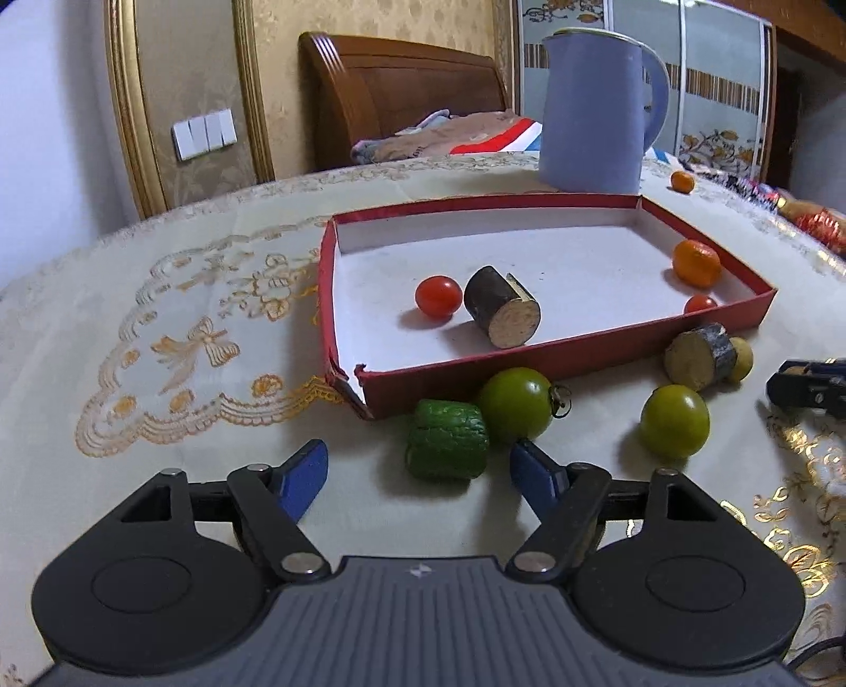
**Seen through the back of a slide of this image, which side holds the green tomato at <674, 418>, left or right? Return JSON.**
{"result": "left"}

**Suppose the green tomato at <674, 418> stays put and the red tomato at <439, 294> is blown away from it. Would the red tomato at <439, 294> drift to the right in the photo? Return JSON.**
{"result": "no"}

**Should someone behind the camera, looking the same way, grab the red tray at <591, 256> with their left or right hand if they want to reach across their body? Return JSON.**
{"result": "left"}

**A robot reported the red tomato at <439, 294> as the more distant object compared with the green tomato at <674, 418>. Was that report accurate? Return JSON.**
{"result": "yes"}

